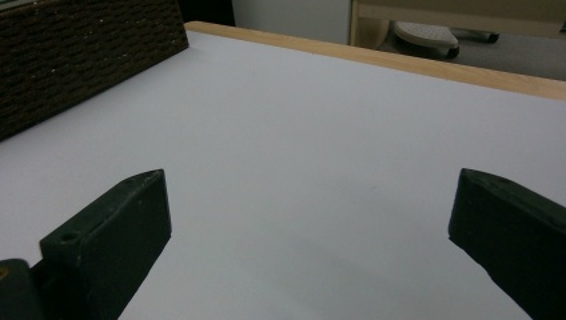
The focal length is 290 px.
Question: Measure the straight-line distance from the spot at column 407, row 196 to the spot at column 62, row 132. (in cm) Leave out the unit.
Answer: 40.5

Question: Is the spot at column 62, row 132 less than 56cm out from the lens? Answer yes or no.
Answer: Yes

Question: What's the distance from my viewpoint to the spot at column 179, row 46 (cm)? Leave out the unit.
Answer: 51.2

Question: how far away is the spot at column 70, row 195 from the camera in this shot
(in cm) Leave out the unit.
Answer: 28.0

